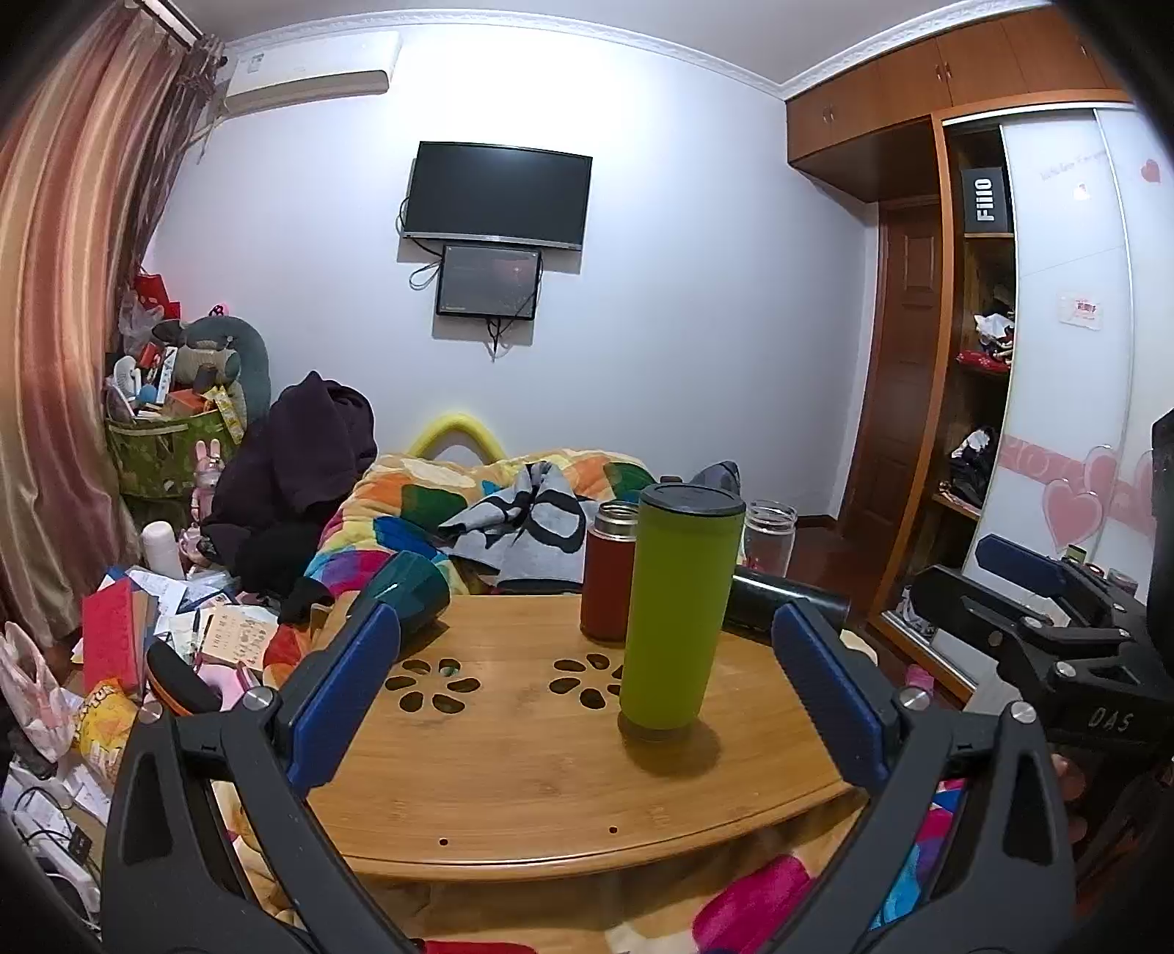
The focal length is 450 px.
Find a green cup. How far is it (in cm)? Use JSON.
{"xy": [690, 525], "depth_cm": 24.2}
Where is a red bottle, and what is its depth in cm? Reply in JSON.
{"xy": [609, 558], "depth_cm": 40.4}
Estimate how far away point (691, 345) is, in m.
2.032
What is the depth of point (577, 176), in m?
1.617
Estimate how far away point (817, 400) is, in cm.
231.1
